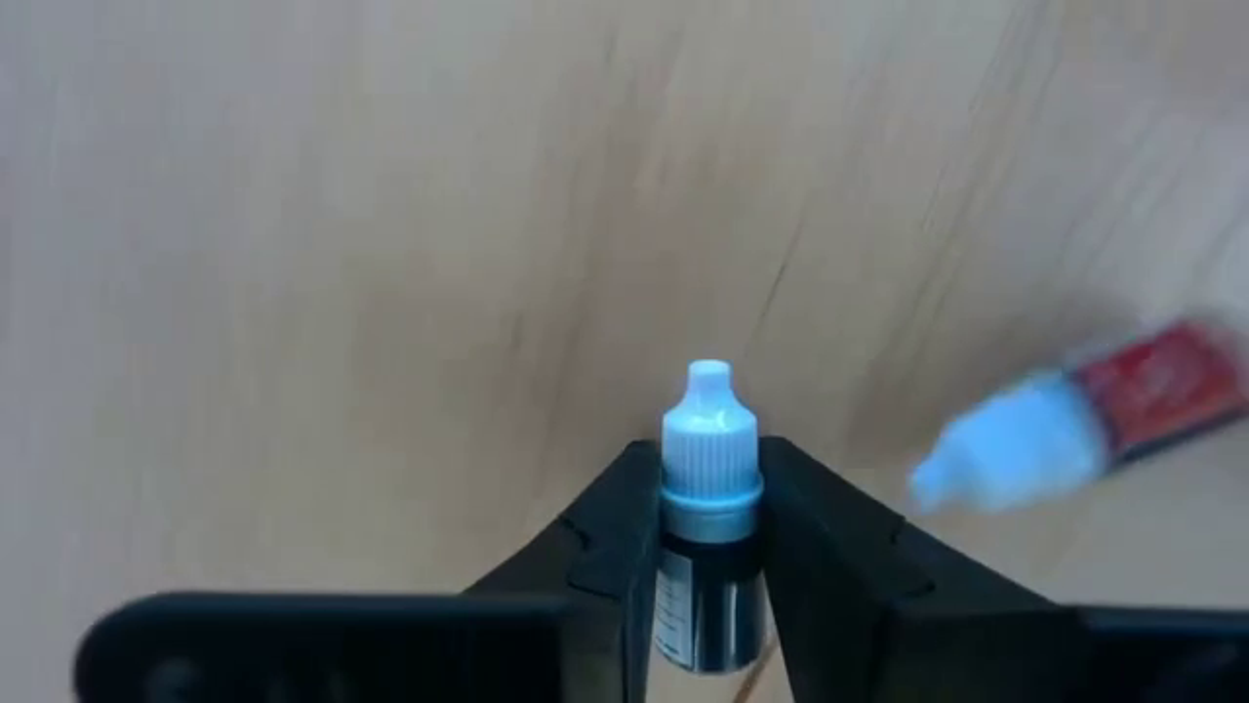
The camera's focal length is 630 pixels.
Question: The arm sets a ruler down so it separates the red-labelled food coloring bottle located at (1095,413) from the pale white cap located at (713,481). Which side of the ruler is the pale white cap located at (713,481) on in the image, right or left?
Answer: left

Question: If the red-labelled food coloring bottle located at (1095,413) is pushed straight away from the pale white cap located at (713,481), which way does the red-labelled food coloring bottle located at (1095,413) slide in the image, left or right?
Answer: right

